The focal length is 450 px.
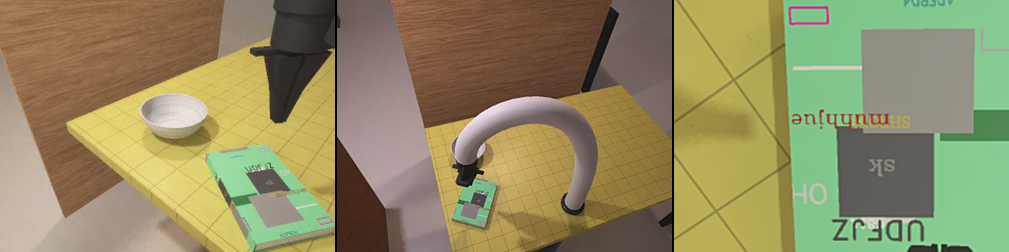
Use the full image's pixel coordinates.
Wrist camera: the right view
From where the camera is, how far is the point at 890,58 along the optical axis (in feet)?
0.768

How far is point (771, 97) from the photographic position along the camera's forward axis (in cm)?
27.0

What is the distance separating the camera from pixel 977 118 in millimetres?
231

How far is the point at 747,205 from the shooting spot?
11.17 inches

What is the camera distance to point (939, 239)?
0.803 feet

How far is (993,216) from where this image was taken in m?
0.237
